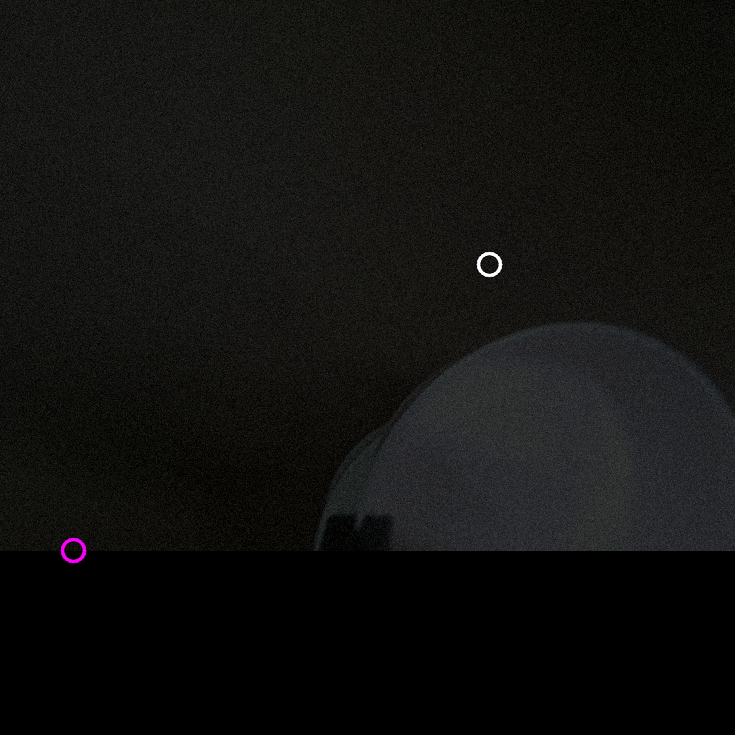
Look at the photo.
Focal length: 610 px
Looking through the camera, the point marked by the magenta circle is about 0.251 m away.
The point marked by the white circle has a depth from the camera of 0.296 m.
